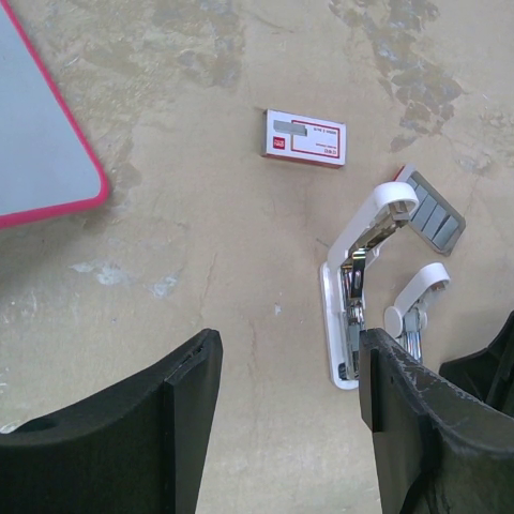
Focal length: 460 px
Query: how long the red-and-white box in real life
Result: approximately 6.7 centimetres
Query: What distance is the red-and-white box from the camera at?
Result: approximately 37.2 centimetres
